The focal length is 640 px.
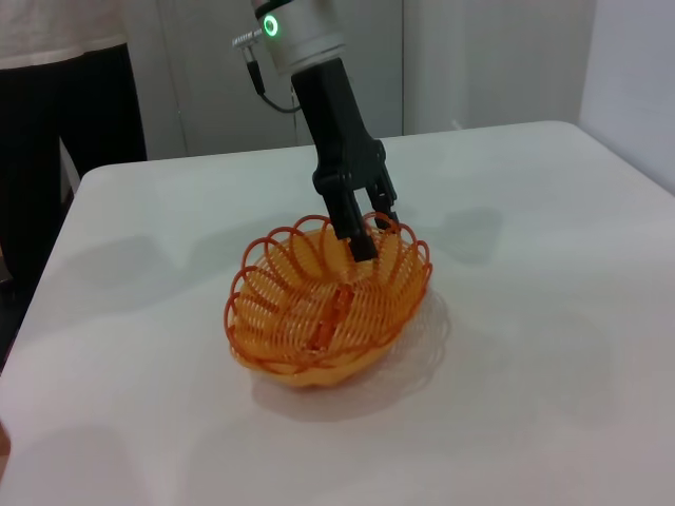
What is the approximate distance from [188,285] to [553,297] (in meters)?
0.303

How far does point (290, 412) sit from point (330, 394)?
30 mm

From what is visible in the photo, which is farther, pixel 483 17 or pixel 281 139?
pixel 281 139

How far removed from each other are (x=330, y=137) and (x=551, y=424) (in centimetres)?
24.3

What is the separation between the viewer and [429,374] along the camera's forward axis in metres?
0.446

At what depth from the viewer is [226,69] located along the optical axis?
1.815 metres

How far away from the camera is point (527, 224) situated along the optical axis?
0.623 meters

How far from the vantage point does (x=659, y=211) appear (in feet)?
2.093

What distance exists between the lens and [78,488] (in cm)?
37.1

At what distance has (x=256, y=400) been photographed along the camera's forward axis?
1.405 ft

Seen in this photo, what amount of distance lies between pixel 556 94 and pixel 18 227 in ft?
3.736

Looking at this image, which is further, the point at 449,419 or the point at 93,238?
the point at 93,238

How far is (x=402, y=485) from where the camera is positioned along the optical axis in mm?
369

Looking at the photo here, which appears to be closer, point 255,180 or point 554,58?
point 255,180

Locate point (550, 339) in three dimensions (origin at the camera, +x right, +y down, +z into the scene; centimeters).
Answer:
(15.2, 6.3, 47.6)

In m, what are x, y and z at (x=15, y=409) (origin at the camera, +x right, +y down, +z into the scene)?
(-0.217, 0.102, 0.425)

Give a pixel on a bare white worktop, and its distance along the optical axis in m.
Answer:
(548,348), 0.468 m

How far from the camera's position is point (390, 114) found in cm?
197.0

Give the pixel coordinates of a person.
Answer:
(63, 116)
